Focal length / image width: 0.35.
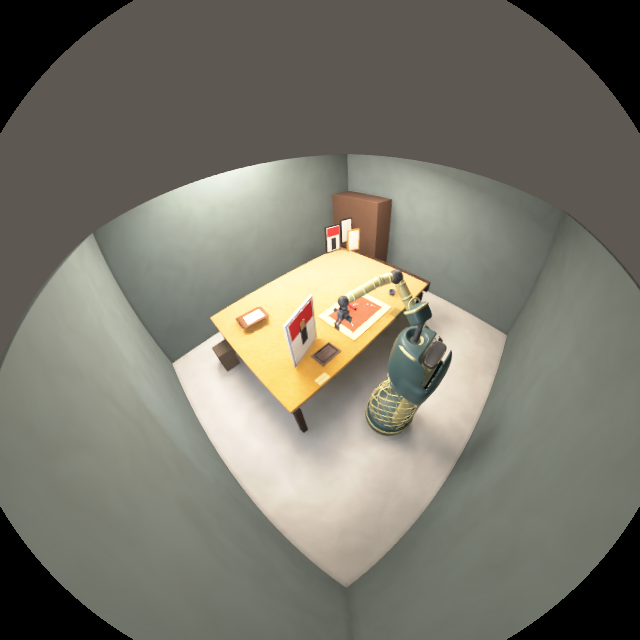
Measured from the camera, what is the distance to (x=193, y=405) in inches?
101.49

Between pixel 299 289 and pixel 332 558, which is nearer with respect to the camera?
pixel 332 558

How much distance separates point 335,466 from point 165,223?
3.469 metres

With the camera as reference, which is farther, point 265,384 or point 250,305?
point 250,305

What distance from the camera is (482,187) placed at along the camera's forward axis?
2227mm

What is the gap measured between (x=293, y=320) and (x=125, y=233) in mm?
2344

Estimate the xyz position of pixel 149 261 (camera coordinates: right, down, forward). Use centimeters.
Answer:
(-218.4, -74.9, 220.8)

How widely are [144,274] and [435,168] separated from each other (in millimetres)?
4464

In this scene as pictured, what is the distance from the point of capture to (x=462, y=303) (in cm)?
355.8

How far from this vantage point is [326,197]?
3.802 meters

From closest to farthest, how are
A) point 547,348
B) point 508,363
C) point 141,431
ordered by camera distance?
1. point 141,431
2. point 547,348
3. point 508,363

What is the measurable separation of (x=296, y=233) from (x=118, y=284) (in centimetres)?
299.1

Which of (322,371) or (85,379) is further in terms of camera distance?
(322,371)

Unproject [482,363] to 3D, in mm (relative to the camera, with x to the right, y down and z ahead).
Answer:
(2482, 664, 2737)

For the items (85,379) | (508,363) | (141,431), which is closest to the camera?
(85,379)

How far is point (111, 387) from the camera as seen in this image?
85.0 centimetres

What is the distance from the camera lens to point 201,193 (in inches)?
89.82

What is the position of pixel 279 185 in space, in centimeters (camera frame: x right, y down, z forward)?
(-63.5, -210.8, 302.3)

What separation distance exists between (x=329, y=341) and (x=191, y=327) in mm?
2288

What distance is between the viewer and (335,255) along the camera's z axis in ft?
12.088

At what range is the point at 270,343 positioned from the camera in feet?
7.706

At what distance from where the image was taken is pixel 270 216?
10.583ft

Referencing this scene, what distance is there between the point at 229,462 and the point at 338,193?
4.715m
